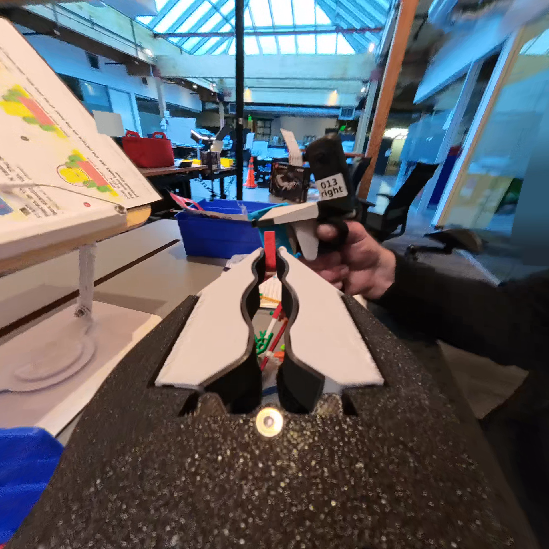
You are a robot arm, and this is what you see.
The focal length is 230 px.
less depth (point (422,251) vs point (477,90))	point (422,251)
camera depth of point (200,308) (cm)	8.8
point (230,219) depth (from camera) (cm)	51.4
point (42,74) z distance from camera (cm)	29.9
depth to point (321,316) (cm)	8.4
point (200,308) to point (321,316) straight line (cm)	4.6
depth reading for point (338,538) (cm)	3.7
